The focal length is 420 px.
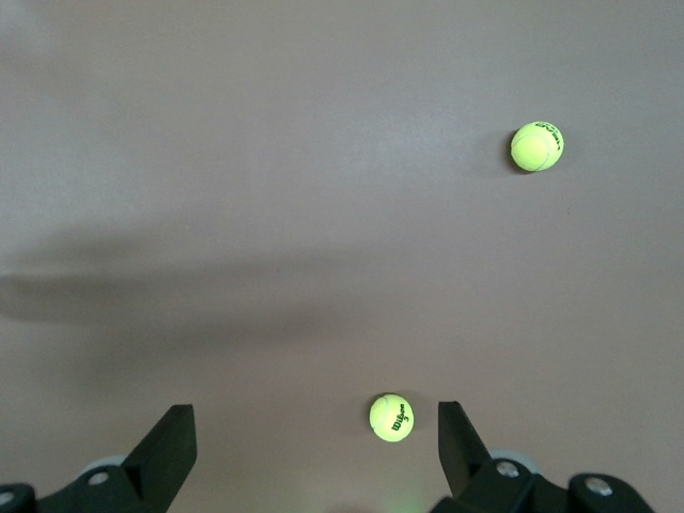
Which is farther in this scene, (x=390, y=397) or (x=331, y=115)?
(x=390, y=397)

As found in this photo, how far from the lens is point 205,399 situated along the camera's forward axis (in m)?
0.679

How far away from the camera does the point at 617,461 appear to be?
0.682m

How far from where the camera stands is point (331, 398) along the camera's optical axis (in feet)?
2.210

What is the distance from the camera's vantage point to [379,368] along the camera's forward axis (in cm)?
66.3

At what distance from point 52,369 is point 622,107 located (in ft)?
3.185

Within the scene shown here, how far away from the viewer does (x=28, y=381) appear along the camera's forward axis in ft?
2.226

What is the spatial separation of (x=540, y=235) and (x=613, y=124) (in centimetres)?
18.8

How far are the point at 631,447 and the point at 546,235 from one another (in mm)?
389

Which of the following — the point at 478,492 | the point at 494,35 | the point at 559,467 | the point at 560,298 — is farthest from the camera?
the point at 559,467

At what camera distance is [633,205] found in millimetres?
612

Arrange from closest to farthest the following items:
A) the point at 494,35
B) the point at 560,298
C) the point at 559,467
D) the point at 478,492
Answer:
the point at 478,492
the point at 494,35
the point at 560,298
the point at 559,467

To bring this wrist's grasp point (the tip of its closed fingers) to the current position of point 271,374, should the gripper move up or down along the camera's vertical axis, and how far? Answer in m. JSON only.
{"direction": "down", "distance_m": 0.129}

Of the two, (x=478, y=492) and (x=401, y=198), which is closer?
(x=478, y=492)

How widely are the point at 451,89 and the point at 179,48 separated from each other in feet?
1.297

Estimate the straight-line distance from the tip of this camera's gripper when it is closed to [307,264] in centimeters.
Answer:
47.9

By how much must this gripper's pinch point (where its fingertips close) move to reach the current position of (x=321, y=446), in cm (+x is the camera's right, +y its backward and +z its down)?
(-2.8, -52.5, 25.5)

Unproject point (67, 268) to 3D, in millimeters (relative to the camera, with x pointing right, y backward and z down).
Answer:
(-436, -646, 17)

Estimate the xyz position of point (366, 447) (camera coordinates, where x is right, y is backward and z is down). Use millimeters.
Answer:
(36, -687, 316)

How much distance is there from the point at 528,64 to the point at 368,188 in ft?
0.937

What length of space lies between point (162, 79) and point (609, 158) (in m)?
0.663

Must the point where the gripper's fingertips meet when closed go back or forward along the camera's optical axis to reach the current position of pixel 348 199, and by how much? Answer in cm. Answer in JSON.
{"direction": "forward", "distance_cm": 45.6}

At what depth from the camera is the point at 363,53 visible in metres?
0.585

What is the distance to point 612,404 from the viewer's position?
66.5 cm

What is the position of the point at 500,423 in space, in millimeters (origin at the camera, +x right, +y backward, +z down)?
(257, -675, 272)

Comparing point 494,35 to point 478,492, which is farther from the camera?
point 494,35

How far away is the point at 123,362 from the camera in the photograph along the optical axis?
0.671 metres
